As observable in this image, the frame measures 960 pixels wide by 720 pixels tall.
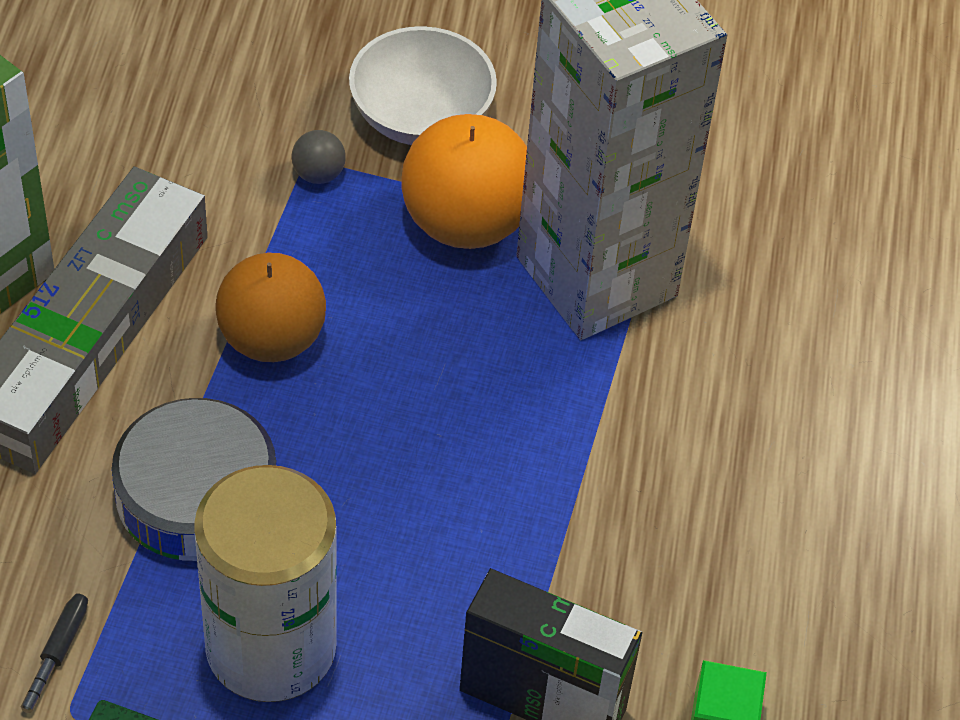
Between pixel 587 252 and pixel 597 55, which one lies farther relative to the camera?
pixel 587 252

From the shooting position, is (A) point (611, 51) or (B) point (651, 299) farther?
(B) point (651, 299)

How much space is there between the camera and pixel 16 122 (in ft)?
3.979

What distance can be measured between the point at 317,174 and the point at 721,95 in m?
0.259

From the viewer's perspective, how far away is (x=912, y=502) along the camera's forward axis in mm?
1262

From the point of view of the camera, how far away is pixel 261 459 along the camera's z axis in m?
1.215

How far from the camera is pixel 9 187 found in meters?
1.242

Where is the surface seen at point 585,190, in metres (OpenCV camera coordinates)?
(0.055, -0.089, 1.227)

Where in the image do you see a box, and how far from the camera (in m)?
(93, 310), 1.263 m

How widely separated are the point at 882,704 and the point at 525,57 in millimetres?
475

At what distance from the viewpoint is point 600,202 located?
1218mm

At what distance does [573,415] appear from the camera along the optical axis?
1.284m

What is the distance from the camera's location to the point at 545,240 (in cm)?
130.0

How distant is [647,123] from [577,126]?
0.039 metres

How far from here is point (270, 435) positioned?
1267mm

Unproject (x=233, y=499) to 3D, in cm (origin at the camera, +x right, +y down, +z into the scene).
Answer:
(-11.5, 6.5, 109.7)

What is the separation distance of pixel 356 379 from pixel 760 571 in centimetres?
24.5

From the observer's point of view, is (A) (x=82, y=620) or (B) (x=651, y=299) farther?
(B) (x=651, y=299)
